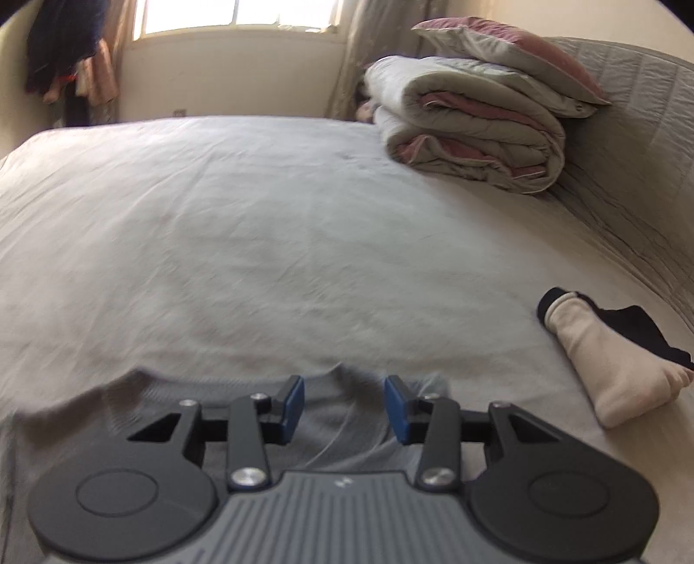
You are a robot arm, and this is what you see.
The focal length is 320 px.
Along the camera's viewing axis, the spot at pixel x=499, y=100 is 23.4 in out.
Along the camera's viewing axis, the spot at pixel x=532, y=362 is 10.7 in out.
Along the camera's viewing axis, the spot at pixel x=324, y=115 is 74.3 in out.
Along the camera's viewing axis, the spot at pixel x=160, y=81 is 58.4 in out.
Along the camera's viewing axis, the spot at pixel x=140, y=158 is 22.1 in out.
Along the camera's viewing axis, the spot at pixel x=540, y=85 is 22.5 in out.
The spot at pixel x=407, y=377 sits 9.6 in from the camera.
